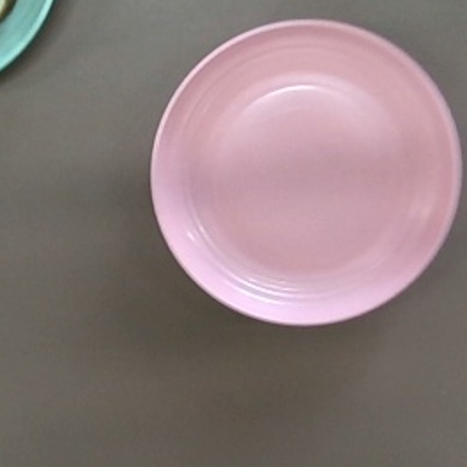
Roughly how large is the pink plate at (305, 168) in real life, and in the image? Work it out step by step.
Real size ≈ 19.7 cm
Edges: (151, 173), (460, 173)
Size in the image = 460 − 151 = 309 px
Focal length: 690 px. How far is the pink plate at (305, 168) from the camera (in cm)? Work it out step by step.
Distance from the camera = focal length × real size / size in the image = 690 × 19.7 / 309 = 44.0 cm
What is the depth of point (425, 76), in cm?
42.1
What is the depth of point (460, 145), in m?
0.458
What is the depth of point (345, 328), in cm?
49.8
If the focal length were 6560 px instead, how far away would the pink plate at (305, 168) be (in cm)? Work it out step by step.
Distance from the camera = focal length × real size / size in the image = 6560 × 19.7 / 309 = 418.2 cm
